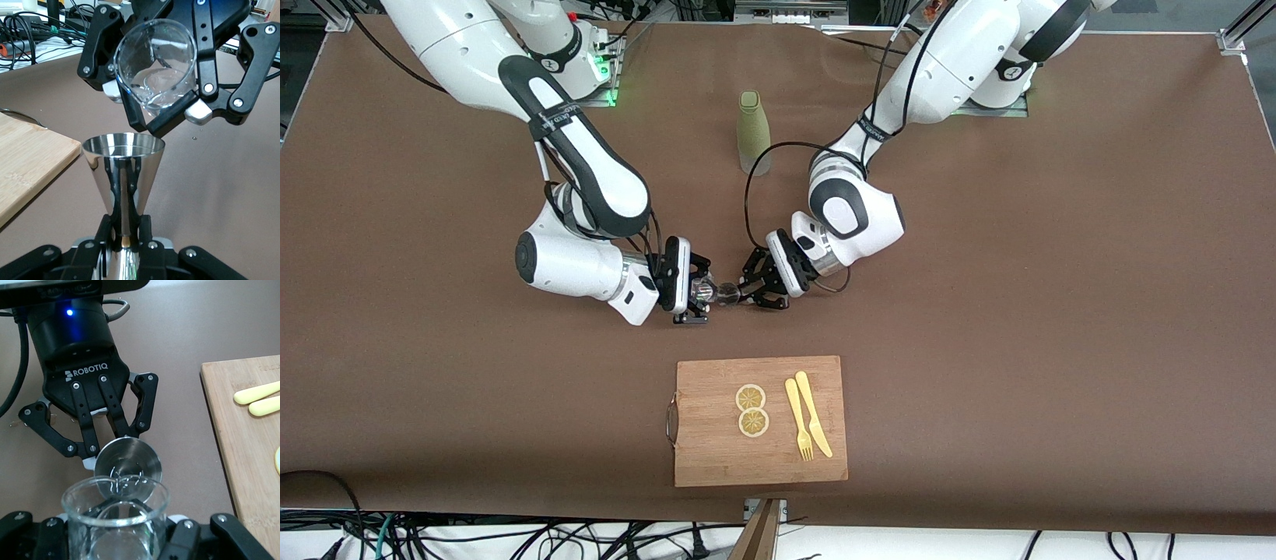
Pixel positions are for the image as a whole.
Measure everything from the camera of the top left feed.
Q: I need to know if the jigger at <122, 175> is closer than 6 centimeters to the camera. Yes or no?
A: no
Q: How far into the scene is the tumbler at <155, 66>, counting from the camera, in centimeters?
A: 16.5 centimeters
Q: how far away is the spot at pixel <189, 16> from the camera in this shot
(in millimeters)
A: 164 millimeters
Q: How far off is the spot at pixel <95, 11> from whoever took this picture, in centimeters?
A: 18.8 centimeters
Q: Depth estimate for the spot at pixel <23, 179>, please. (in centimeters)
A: 24.5 centimeters
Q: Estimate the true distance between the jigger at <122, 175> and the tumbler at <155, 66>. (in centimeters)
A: 8.9 centimeters
